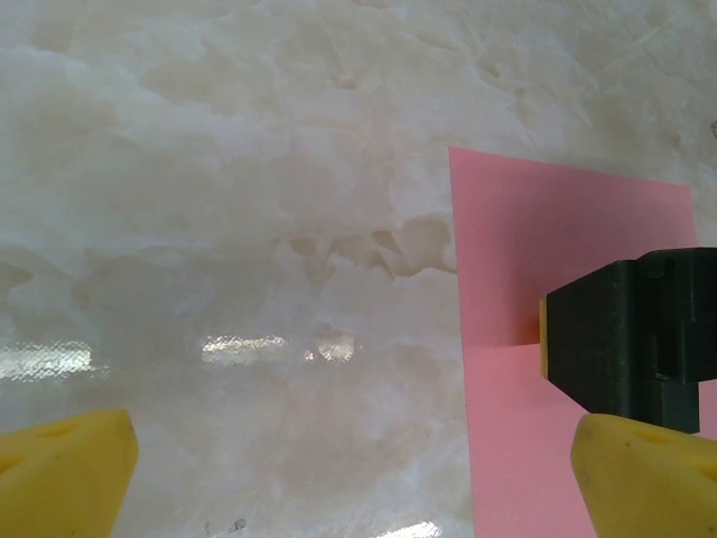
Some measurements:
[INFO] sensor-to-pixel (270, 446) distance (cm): 15.9
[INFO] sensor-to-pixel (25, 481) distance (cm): 6.5
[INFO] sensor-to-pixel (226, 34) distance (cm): 17.3
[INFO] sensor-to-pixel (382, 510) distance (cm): 17.2
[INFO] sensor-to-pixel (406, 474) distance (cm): 17.8
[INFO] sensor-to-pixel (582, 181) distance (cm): 24.4
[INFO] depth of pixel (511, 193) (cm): 22.2
